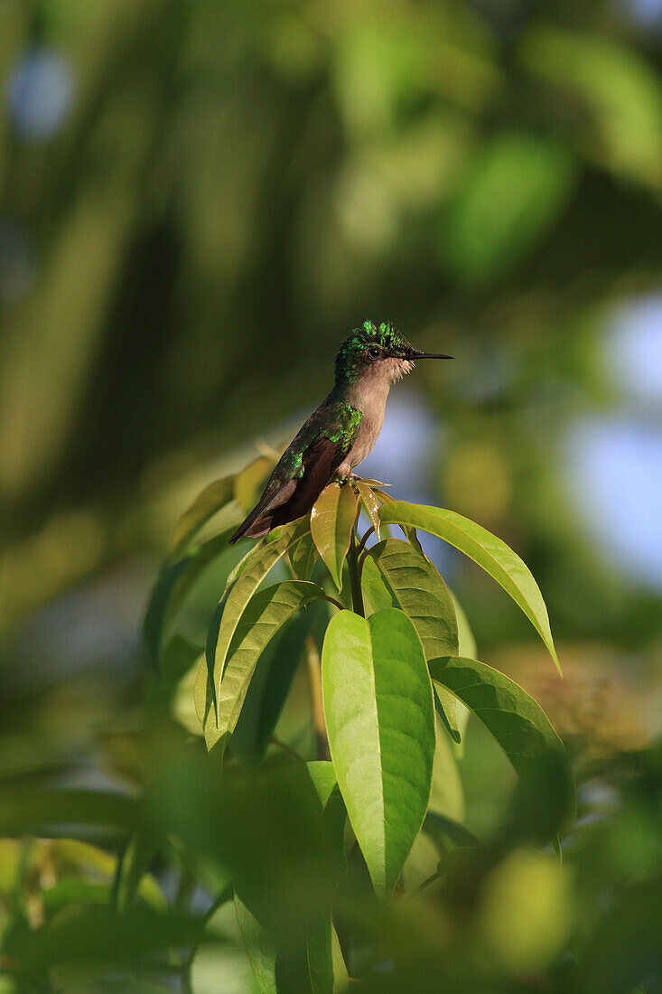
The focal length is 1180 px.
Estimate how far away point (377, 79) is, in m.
0.57
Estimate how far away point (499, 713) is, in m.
0.31
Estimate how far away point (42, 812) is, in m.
0.23
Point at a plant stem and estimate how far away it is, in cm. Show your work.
Location: (316, 697)
Endpoints: (310, 635), (323, 758)
Apparent size = √((323 − 310)² + (758 − 635)²) = 124 px
True size ≈ 4.0 cm
Depth = focal length × true size / apparent size = 1180 × 4.0 / 124 = 38.1 cm
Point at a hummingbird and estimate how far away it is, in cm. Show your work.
Location: (335, 426)
Endpoints: (257, 538), (398, 331)
Apparent size = √((398 − 257)² + (538 − 331)²) = 250 px
True size ≈ 8.6 cm
Depth = focal length × true size / apparent size = 1180 × 8.6 / 250 = 40.6 cm
